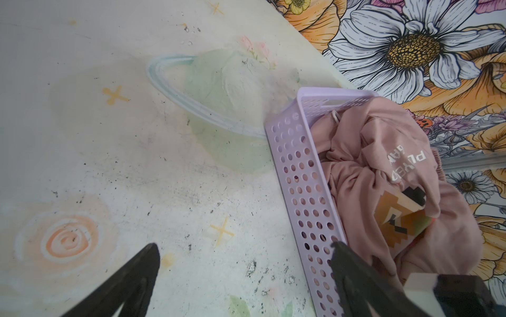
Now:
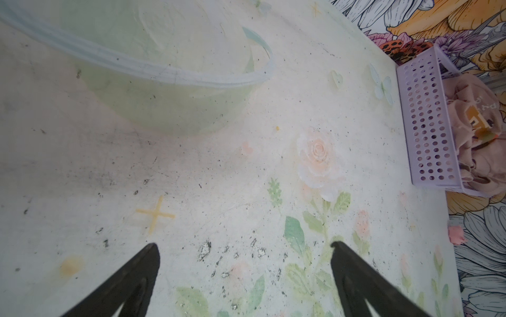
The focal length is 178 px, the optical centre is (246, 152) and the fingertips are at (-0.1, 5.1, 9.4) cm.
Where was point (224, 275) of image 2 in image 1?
[263, 293]
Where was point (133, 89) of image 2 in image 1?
[217, 136]
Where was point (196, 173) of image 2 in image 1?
[250, 203]
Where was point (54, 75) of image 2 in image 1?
[175, 122]
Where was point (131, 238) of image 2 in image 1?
[205, 246]
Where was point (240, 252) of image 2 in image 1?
[276, 276]
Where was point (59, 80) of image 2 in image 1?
[177, 126]
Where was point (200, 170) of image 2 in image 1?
[253, 201]
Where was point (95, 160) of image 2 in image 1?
[190, 183]
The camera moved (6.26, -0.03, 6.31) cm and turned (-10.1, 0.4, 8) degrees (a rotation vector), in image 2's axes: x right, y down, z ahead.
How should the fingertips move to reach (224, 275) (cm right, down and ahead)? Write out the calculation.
Match in image 1: (263, 293)
Lens distortion: small
With the camera's turn undone = (263, 293) rotated by (10.1, -0.4, -8) degrees = (275, 245)
Disparity in x = 275 - 224 = 51 px
Pixels from centre = 275 - 246 = 29 px
Depth = (focal length * move right - pixels from centre * move ahead) / disparity = (178 * 6.26 - 29 * 6.31) / 51 = (1114.28 - 182.99) / 51 = 931.29 / 51 = 18.3 cm
Right of the camera: about -2.3 cm
Down from the camera: about 11.9 cm
From the fingertips = (right, down, depth) - fingertips = (-2.3, 11.9, 18.3) - (-0.1, 5.1, 9.4) = (-2.2, 6.8, 8.9) cm
If I closed now, would that point be between the fingertips? no
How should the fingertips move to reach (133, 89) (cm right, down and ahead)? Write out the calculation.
Match in image 1: (217, 136)
Lens distortion: small
With the camera's turn undone = (217, 136) rotated by (10.1, -0.4, -8) degrees = (211, 108)
Disparity in x = 211 - 133 = 78 px
Pixels from centre = 211 - 246 = -35 px
Depth = (focal length * move right - pixels from centre * move ahead) / disparity = (178 * 6.26 - (-35) * 6.31) / 78 = (1114.28 - (-220.85)) / 78 = 1335.13 / 78 = 17.1 cm
Right of the camera: about -10.9 cm
Down from the camera: about -5.6 cm
From the fingertips = (right, down, depth) - fingertips = (-10.9, -5.6, 17.1) - (-0.1, 5.1, 9.4) = (-10.8, -10.7, 7.7) cm
If I closed now, would that point be between the fingertips? no
